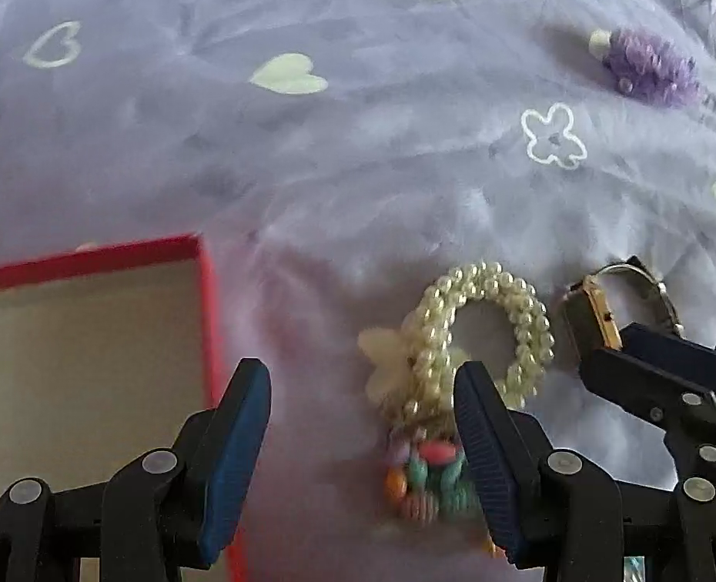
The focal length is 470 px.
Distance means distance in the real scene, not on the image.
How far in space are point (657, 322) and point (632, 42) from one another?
0.201 m

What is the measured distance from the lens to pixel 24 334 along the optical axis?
0.162 metres

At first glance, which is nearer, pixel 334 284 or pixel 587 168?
pixel 334 284

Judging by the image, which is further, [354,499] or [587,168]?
[587,168]

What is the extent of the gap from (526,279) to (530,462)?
0.400 feet

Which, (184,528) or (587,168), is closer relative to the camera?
(184,528)

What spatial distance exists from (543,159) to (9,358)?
26.2cm

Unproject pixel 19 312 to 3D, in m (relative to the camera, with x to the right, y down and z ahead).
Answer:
(-0.143, 0.012, 0.165)

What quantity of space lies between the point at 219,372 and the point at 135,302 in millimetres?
49

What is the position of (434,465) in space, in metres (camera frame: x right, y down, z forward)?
(0.026, 0.060, 0.153)

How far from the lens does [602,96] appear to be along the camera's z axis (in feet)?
0.810

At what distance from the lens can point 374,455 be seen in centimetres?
15.9

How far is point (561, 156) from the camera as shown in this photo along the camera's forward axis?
0.723 ft

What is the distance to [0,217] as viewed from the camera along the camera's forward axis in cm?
18.2

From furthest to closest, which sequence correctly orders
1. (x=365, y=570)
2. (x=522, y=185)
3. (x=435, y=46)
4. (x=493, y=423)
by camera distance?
(x=435, y=46)
(x=522, y=185)
(x=365, y=570)
(x=493, y=423)

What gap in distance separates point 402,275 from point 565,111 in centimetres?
14.5

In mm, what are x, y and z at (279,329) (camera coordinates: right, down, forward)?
(-29, 14, 177)

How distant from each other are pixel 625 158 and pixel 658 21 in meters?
0.248

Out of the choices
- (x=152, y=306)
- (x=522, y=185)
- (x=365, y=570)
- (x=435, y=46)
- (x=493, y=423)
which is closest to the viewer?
(x=493, y=423)

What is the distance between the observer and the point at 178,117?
0.202m

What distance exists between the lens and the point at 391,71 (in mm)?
230

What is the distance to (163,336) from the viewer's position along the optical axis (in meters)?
0.167

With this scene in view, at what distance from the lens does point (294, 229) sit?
7.46 inches
